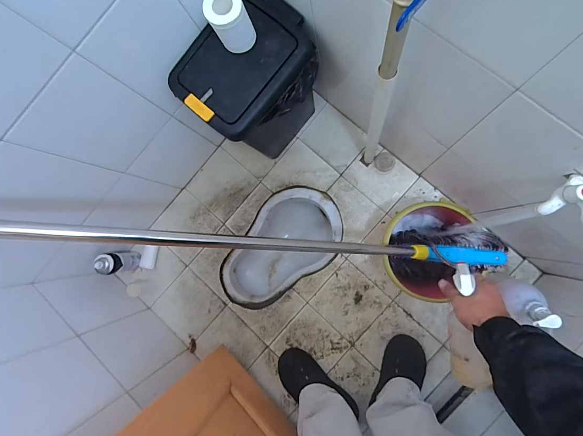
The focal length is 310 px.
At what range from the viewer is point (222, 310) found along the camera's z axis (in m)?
1.09

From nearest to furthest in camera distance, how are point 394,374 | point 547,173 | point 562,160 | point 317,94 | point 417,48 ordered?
point 562,160 < point 547,173 < point 417,48 < point 394,374 < point 317,94

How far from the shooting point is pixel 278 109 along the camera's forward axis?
2.332 feet

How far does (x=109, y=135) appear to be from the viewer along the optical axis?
29.72 inches

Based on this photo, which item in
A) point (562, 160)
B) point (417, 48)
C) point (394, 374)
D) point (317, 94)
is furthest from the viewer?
point (317, 94)

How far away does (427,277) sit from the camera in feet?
2.87

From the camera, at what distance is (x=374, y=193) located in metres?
1.02

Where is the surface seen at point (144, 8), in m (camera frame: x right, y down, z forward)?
(-0.319, -0.458, 0.681)

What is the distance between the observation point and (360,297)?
39.83 inches

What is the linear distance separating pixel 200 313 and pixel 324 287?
0.44m

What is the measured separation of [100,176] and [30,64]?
0.899ft

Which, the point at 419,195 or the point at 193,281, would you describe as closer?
the point at 419,195

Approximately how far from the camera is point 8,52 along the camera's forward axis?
57.4cm

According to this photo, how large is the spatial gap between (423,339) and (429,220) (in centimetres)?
37.6

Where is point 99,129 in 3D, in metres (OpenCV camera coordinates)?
(-0.438, -0.203, 0.726)

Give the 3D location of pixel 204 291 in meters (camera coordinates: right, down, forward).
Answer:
(-0.299, 0.254, 1.097)

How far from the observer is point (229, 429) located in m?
0.80

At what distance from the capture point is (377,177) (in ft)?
3.32

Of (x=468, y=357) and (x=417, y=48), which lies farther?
(x=417, y=48)

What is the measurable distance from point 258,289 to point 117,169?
2.040 ft

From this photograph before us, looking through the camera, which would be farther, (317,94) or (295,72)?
(317,94)

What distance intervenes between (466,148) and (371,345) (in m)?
0.67

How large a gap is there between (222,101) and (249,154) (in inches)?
16.18
